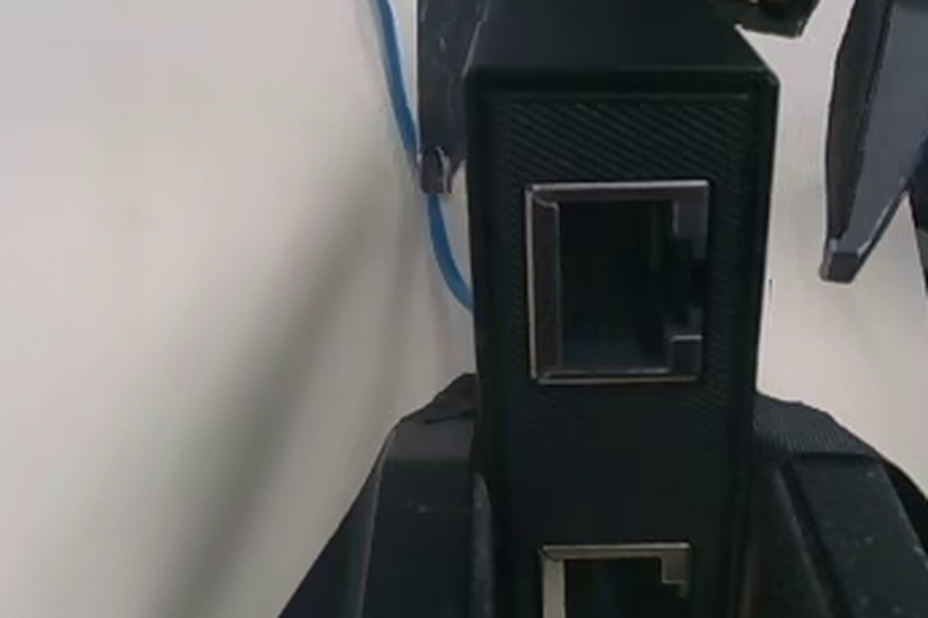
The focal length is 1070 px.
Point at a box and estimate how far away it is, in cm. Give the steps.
Location: (620, 458)
Edges: (477, 354), (757, 354)
Size in the image = 757 - 477 = 280 px
Physical size ≈ 2.0 cm
Distance = focal length * physical size / size in the image = 1070 * 2.0 / 280 = 7.6 cm
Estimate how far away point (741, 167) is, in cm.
7.3
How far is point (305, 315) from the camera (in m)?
0.287
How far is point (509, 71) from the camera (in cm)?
7.4
